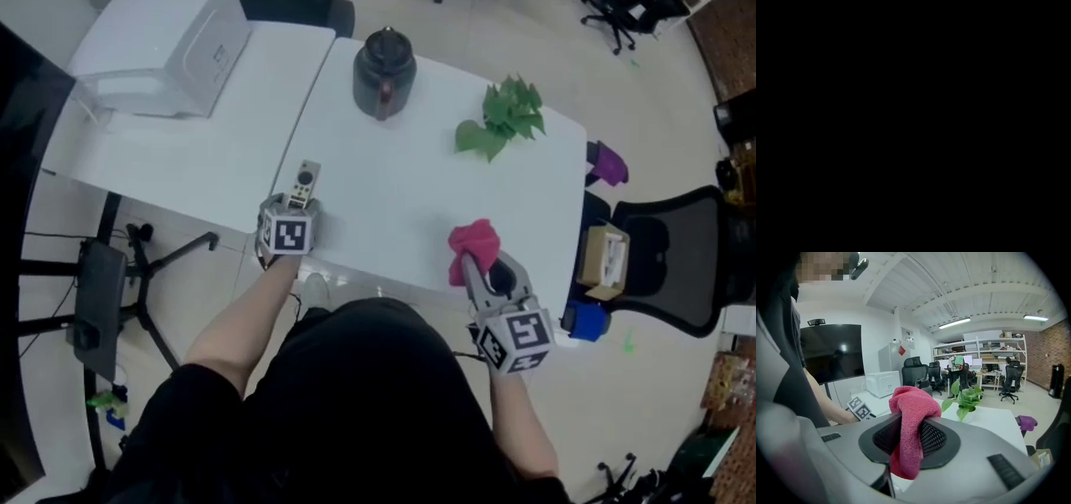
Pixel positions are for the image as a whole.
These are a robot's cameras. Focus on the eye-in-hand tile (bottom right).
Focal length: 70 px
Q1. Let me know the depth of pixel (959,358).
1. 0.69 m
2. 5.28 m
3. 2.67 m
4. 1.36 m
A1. 4.

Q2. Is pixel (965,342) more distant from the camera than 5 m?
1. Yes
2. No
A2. 2.

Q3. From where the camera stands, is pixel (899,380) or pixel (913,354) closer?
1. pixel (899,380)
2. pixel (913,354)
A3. 1.

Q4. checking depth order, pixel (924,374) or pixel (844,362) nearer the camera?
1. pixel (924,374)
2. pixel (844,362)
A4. 2.

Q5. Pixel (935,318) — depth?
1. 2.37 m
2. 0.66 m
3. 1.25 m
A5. 1.

